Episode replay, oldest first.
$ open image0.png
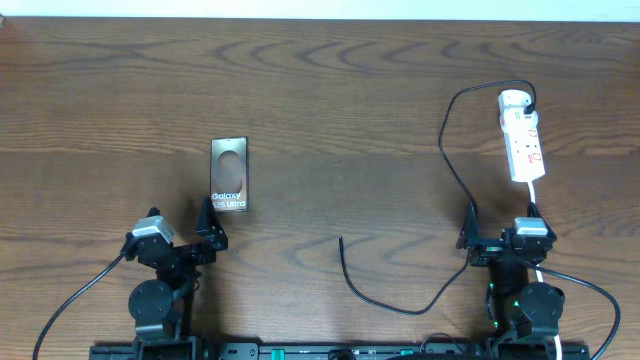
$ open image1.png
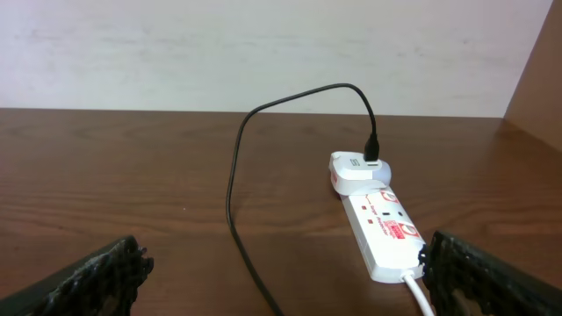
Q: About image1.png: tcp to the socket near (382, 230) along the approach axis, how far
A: About 16.9 cm.
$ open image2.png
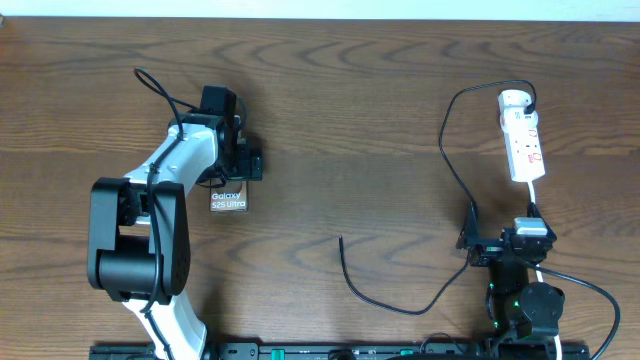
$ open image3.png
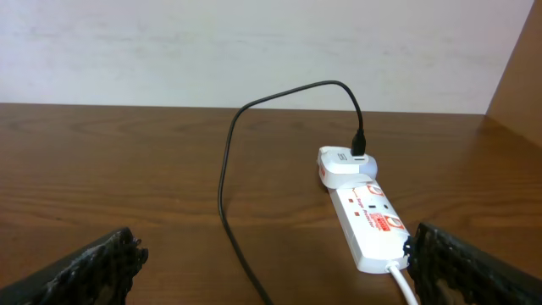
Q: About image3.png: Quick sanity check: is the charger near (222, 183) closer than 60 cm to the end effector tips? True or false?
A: True.
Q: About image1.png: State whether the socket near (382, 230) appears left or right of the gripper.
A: Right.
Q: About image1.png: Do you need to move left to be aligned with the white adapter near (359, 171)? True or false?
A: False.
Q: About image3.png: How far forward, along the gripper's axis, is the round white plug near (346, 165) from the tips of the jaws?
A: About 23.0 cm.
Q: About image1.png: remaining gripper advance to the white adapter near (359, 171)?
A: About 23.0 cm.
